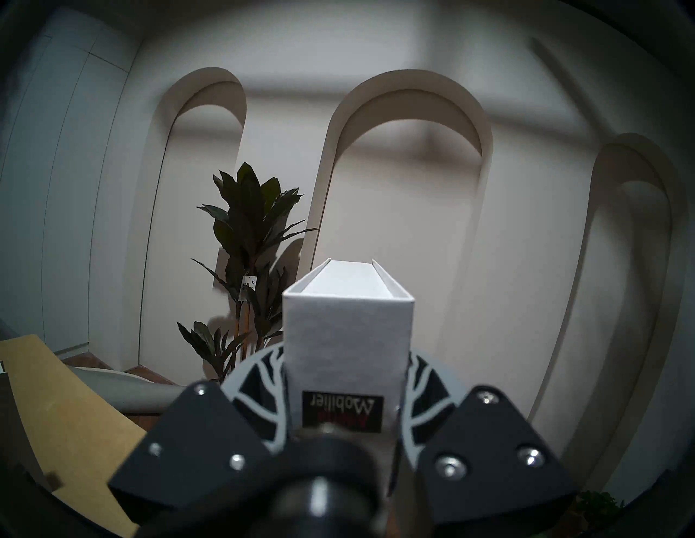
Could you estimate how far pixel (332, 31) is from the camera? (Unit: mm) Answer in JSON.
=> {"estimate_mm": 1246}
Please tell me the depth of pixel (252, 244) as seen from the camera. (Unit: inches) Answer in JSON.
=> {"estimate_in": 46.4}
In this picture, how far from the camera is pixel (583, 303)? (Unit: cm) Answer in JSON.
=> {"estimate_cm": 122.1}
